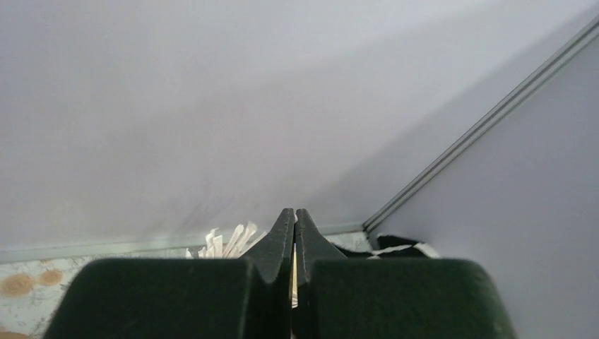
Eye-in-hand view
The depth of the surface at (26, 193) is 16.5 in.
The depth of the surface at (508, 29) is 22.1 in.
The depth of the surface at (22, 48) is 11.4 in.
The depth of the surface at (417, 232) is 37.9 in.
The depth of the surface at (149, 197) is 20.8 in.
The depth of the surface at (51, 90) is 13.0 in.
